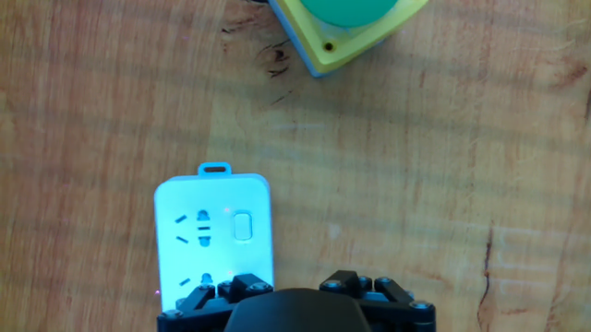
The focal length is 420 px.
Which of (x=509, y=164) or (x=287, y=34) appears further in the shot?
(x=509, y=164)

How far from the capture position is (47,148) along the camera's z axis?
0.292 meters

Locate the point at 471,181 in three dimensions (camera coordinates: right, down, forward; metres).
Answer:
(0.128, 0.007, 0.311)

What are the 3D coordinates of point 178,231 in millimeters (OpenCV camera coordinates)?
(-79, 39, 273)

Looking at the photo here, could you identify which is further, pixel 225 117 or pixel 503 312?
pixel 503 312

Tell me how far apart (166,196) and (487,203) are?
23.0 centimetres

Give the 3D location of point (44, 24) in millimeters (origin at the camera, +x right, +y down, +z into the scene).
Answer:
(-173, -100, 284)

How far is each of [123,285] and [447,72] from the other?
28.1cm

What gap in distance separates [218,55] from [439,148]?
0.567 ft

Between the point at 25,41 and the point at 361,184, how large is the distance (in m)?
0.254

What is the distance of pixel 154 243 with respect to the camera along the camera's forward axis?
11.94 inches

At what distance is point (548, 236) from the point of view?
31.8 centimetres

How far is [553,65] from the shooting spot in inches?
12.04

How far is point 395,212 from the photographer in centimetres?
31.0

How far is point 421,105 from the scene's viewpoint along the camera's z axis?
0.997 feet

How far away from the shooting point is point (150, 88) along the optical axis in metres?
0.292

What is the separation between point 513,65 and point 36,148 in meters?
0.345

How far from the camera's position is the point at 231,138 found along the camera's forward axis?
0.299 meters

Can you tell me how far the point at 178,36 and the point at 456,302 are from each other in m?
0.282

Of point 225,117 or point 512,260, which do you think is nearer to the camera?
point 225,117

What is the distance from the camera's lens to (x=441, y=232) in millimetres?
313
